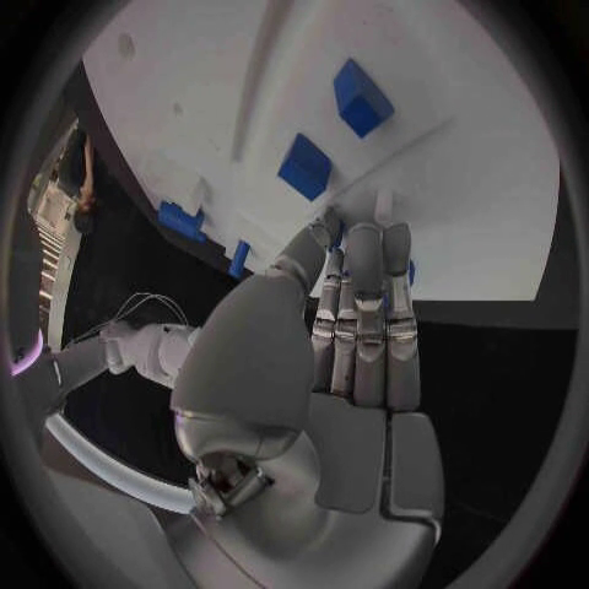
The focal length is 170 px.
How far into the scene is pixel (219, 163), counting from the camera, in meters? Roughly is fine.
0.11 meters.
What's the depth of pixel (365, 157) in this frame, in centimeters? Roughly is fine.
6 centimeters.
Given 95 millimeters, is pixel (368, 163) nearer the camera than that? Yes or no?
Yes.
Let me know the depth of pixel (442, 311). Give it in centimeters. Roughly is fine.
19 centimeters.
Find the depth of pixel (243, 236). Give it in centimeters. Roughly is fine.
19 centimeters.
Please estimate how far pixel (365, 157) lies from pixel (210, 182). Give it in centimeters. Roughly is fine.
14 centimeters.
